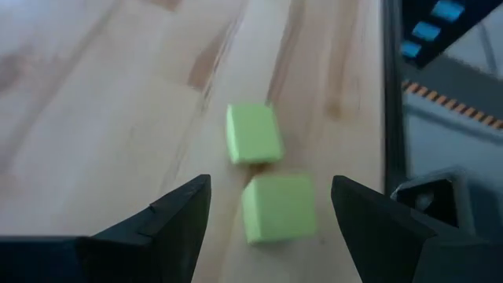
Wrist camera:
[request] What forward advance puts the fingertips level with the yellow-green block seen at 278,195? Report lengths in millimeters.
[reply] 15 mm.
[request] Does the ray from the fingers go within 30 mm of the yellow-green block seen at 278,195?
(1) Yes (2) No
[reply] 1
